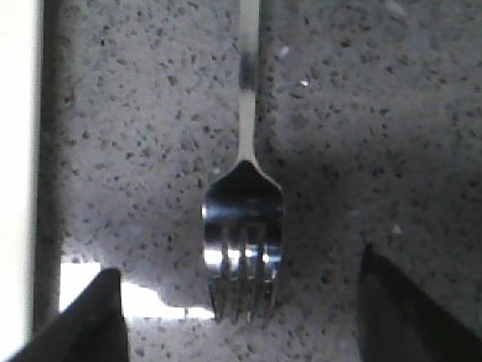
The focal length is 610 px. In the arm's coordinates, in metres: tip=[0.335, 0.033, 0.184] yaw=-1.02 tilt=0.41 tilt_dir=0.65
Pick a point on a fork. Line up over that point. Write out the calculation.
Fork: at (242, 207)
Going straight down, the gripper lands at: (254, 257)
Gap right in the image ≈ -0.004 m
Gap up in the image ≈ 0.015 m
Image right, in the arm's axes = (cos(yaw), sin(yaw)) = (cos(-1.02), sin(-1.02)) = (0.523, -0.852)
Image up, in the arm's axes = (-sin(yaw), cos(yaw)) = (0.852, 0.523)
Move = gap right × image right + gap up × image up = -0.004 × (0.523, -0.852) + 0.015 × (0.852, 0.523) = (0.011, 0.011) m
Goal = tip + move = (0.335, 0.033) + (0.011, 0.011) = (0.346, 0.044) m
Length of the move = √(0.011² + 0.011²) = 0.016 m
Already lined up (within 0.02 m)? 0.016 < 0.02, so yes
